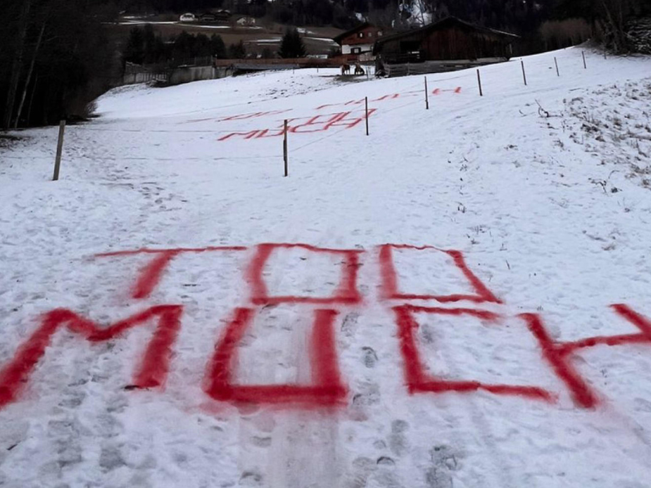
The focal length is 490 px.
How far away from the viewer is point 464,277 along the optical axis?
678cm

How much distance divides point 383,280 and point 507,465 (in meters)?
3.33

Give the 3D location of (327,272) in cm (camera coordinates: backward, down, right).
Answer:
(-679, 39, 3)

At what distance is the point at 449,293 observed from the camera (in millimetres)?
6214

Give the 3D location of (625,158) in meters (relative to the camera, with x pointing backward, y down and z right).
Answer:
(-11.58, -2.06, 7.24)

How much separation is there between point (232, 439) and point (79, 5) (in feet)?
80.7

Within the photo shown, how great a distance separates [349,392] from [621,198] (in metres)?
7.75

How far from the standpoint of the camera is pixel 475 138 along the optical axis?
14.8 meters

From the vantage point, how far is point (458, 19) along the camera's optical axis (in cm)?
4729

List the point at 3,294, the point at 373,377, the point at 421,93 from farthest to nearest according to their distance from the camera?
the point at 421,93
the point at 3,294
the point at 373,377

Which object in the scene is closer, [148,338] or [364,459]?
[364,459]

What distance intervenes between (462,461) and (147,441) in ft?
7.48

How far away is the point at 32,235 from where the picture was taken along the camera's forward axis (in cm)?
794

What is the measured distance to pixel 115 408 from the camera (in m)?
3.98

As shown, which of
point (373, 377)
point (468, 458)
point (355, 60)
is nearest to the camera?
point (468, 458)

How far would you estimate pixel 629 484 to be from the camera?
3258mm

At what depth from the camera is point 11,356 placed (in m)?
4.69

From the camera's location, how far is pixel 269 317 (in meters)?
5.52

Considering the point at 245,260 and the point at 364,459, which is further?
the point at 245,260

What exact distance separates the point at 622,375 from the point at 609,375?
10 centimetres

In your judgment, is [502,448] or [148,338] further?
[148,338]

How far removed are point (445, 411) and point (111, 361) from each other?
303 centimetres

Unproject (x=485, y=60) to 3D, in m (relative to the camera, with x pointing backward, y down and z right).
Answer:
(-46.42, -17.54, 15.38)
